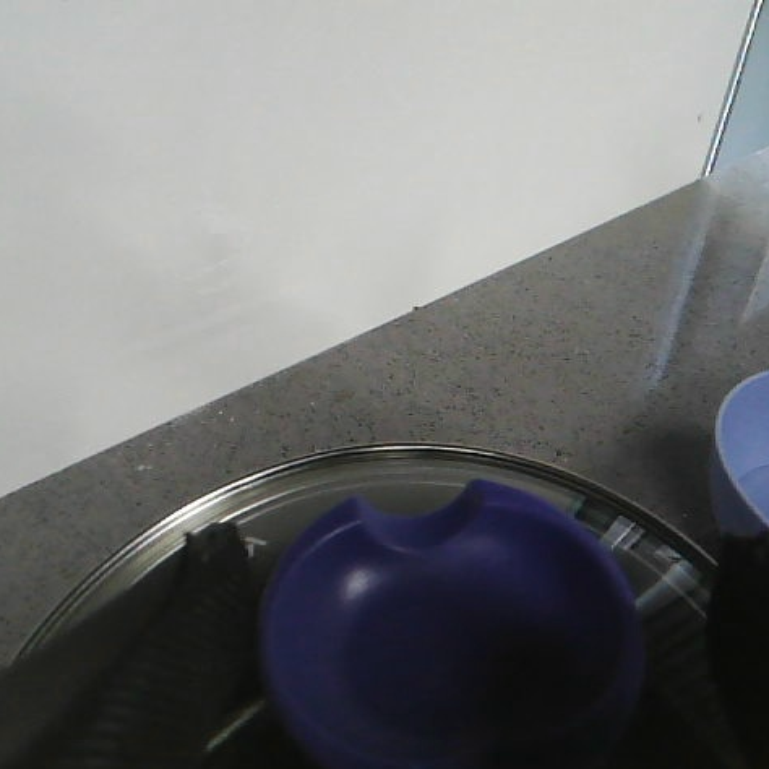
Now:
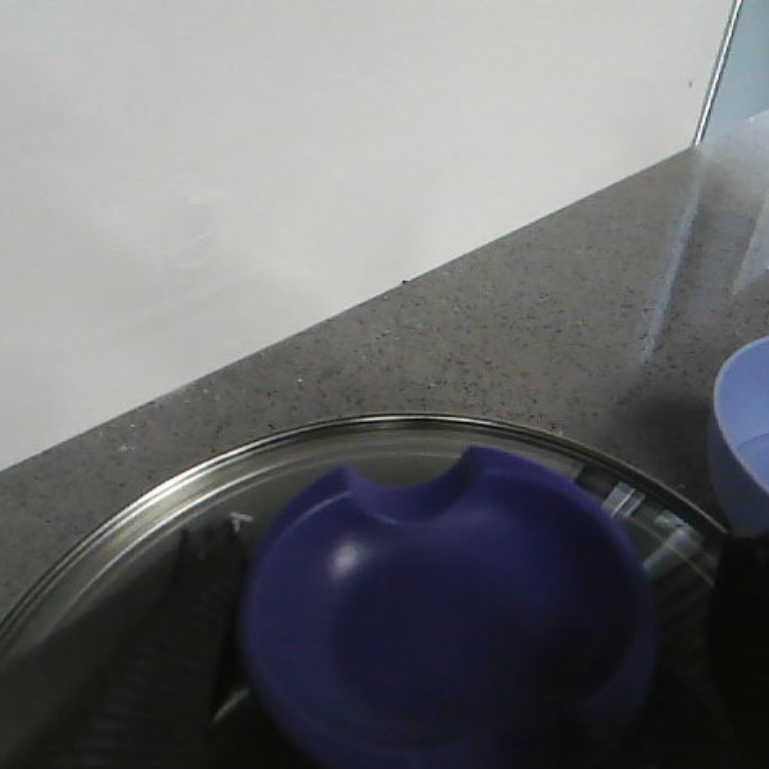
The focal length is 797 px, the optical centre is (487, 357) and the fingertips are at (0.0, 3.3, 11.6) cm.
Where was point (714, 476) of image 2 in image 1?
[715, 506]
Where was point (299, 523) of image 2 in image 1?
[313, 549]
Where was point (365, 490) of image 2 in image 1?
[375, 519]
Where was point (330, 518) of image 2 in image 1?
[342, 544]
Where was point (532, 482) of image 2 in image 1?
[532, 514]
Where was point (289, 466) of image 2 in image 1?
[304, 492]
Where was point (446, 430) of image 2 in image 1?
[452, 460]
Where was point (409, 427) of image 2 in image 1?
[416, 456]
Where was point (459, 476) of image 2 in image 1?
[463, 507]
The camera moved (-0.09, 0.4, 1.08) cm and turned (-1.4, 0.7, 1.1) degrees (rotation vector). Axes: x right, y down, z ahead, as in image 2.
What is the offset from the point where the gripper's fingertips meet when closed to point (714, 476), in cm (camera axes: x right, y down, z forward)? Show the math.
Match in image 1: (715, 506)
Lens distortion: small
Corrected for the turn = (715, 506) rotated by (1.4, -0.7, -1.1) degrees = (706, 481)
Disparity in x = 706 - 714 = -8 px, too small to triangulate
Depth by eye ~ 35.4 cm
Right of the camera = (x - centre x) * depth / focal length = (714 - 487) * 35.4 / 797 = 10.1 cm
Down from the camera = (y - centre y) * depth / focal length = (476 - 357) * 35.4 / 797 = 5.3 cm
Offset = (right, down, depth) - fingertips = (10.1, 5.3, 35.4) - (0.0, 3.3, 11.6) = (10.1, 2.0, 23.8) cm
Between the fingers? no
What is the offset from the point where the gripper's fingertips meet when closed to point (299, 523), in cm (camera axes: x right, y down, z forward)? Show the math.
Match in image 1: (313, 549)
Lens distortion: small
Corrected for the turn = (313, 549) rotated by (1.4, -0.7, -1.1) degrees = (307, 532)
Disparity in y = 532 - 523 = 9 px, too small to triangulate
Depth by eye ~ 12.5 cm
Right of the camera = (x - centre x) * depth / focal length = (299 - 487) * 12.5 / 797 = -2.9 cm
Down from the camera = (y - centre y) * depth / focal length = (523 - 357) * 12.5 / 797 = 2.6 cm
Offset = (right, down, depth) - fingertips = (-2.9, 2.6, 12.5) - (0.0, 3.3, 11.6) = (-2.9, -0.7, 0.9) cm
Between the fingers? maybe
